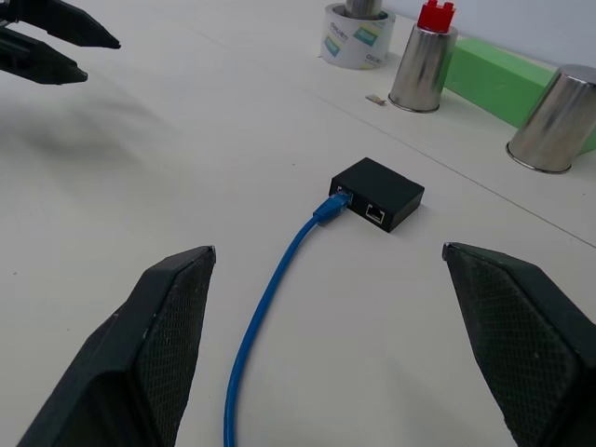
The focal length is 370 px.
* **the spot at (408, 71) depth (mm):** 387
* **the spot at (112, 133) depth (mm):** 328
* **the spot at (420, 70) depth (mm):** 380
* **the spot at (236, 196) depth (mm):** 283
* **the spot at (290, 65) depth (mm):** 483
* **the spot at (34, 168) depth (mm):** 286
